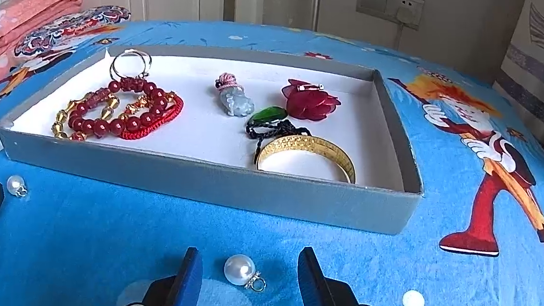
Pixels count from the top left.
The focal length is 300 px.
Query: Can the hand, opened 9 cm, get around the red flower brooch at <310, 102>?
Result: yes
